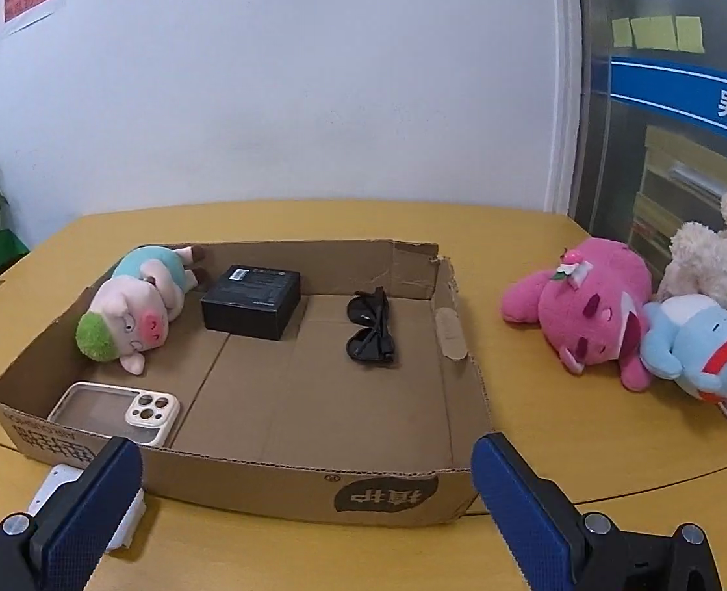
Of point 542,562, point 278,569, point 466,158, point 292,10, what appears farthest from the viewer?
point 466,158

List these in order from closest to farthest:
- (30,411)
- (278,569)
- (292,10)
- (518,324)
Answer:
(278,569) → (30,411) → (518,324) → (292,10)

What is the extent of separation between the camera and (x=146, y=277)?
0.418 m

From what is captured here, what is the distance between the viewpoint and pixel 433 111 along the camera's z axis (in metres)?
0.844

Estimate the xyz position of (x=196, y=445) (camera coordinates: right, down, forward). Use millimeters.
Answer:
(-148, 136, 319)

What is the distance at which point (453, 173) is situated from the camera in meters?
0.921

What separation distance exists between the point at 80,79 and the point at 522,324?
114.4cm

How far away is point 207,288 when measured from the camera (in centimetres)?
54.5

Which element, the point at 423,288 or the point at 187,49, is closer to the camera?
the point at 423,288

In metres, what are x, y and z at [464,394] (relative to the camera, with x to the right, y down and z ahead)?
(0.090, 0.085, 0.336)

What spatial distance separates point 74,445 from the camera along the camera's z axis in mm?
236

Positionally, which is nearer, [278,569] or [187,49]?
[278,569]

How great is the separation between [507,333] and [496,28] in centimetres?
70.9

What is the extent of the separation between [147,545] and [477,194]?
95.5cm

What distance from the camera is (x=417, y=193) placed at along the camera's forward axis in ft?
3.111

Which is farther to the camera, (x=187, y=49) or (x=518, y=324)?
(x=187, y=49)

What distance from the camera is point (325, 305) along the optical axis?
0.525 m

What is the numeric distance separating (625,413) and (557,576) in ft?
1.347

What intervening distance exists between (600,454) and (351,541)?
257 millimetres

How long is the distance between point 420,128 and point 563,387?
0.672m

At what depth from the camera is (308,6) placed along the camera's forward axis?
710mm

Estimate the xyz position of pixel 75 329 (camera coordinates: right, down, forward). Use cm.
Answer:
(-33.2, 3.6, 37.6)

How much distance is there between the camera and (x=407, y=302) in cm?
54.0
